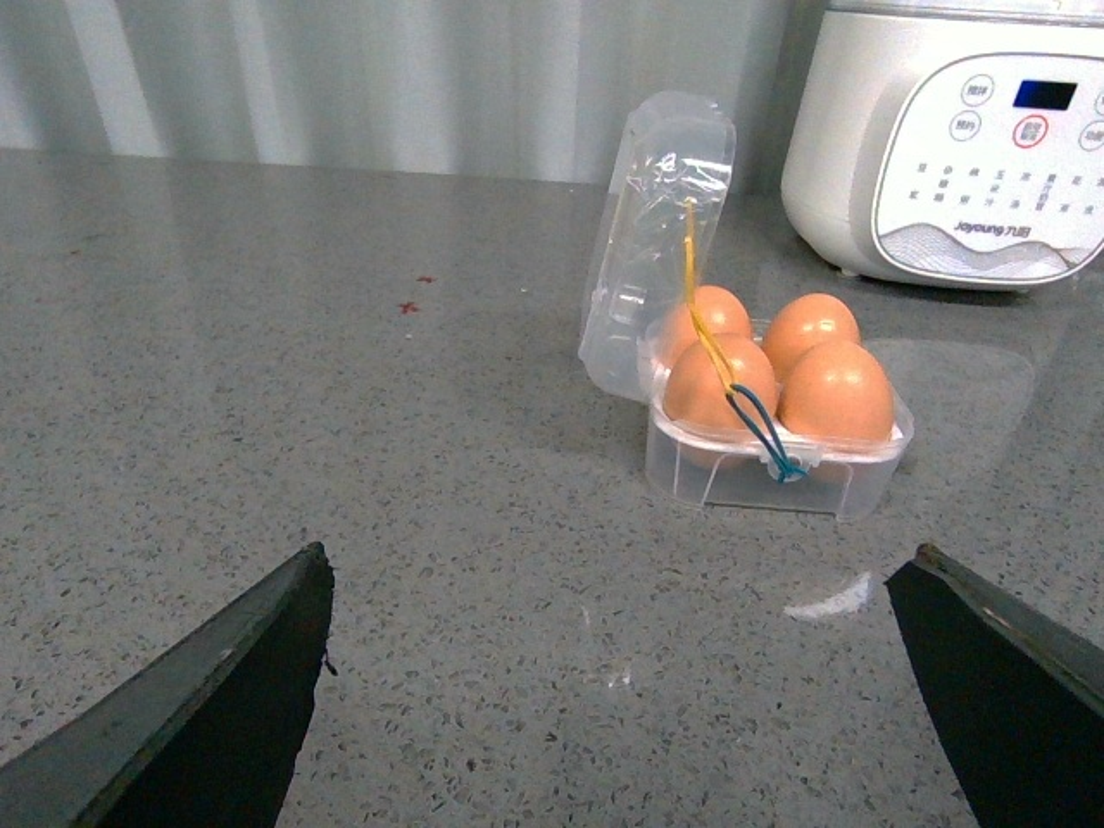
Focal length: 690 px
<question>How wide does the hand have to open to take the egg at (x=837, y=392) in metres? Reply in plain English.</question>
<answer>Looks like 0.040 m.</answer>
